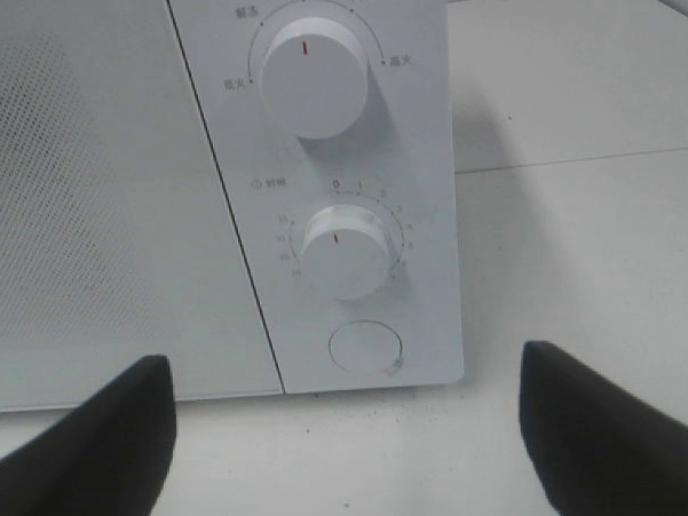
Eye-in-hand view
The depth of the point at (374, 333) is 27.3 cm.
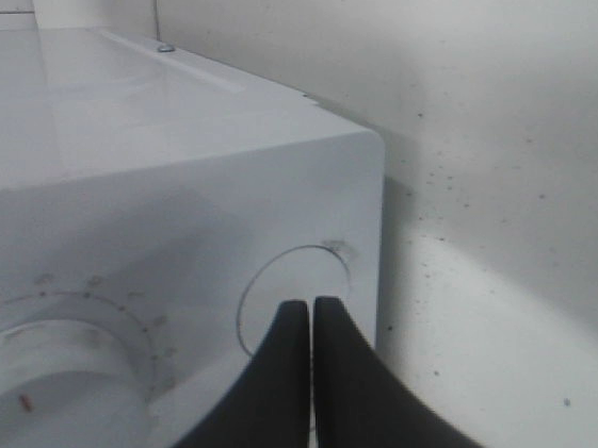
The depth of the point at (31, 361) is 9.8 cm.
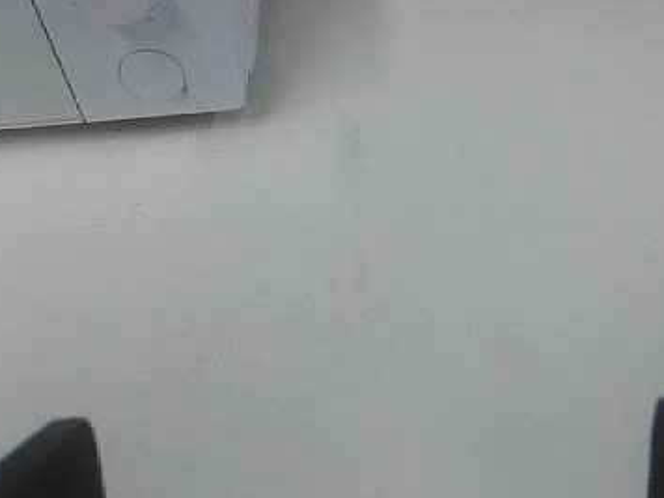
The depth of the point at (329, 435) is 39.1 cm.
